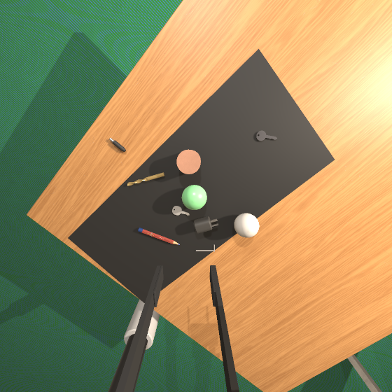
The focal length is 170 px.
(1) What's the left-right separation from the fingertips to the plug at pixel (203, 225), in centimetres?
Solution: About 2.9 cm to the right, I think.
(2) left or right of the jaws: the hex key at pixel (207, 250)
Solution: right
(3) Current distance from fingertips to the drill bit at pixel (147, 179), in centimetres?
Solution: About 28.8 cm straight-line.
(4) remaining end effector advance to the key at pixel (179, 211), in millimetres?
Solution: Looks like 268 mm.
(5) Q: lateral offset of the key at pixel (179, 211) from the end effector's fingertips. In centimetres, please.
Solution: Probably 3.2 cm to the left.
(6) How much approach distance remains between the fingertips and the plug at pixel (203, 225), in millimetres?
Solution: Still 238 mm.
